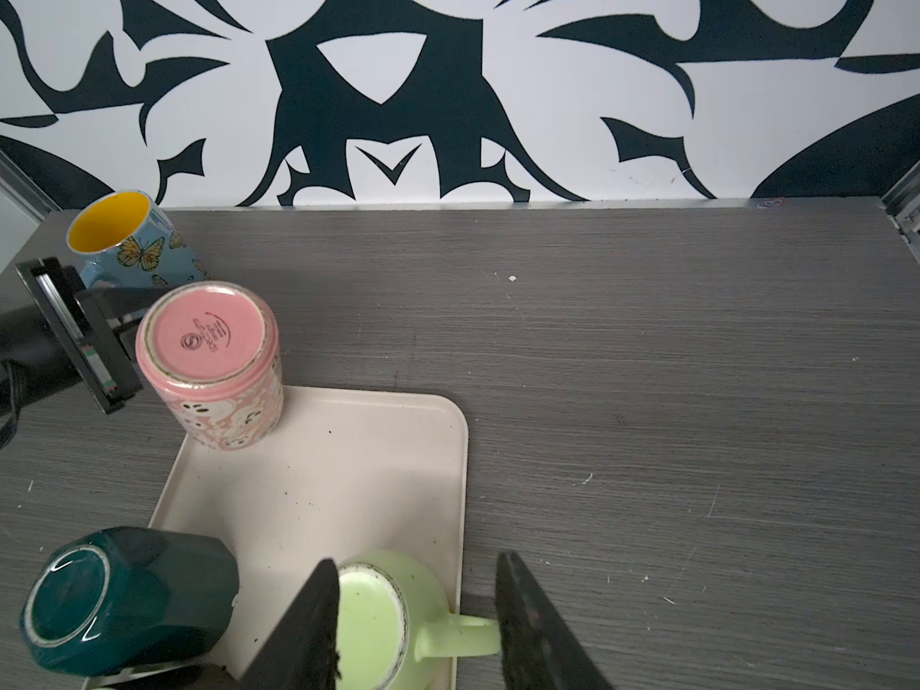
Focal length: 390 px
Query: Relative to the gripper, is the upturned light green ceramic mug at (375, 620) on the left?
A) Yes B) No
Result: A) Yes
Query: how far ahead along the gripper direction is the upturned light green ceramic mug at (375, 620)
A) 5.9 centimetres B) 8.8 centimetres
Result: A) 5.9 centimetres
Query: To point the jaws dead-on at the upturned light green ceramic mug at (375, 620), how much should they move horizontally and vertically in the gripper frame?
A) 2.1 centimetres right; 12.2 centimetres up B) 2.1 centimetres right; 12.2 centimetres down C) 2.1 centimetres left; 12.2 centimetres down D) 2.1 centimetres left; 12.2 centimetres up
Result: C) 2.1 centimetres left; 12.2 centimetres down
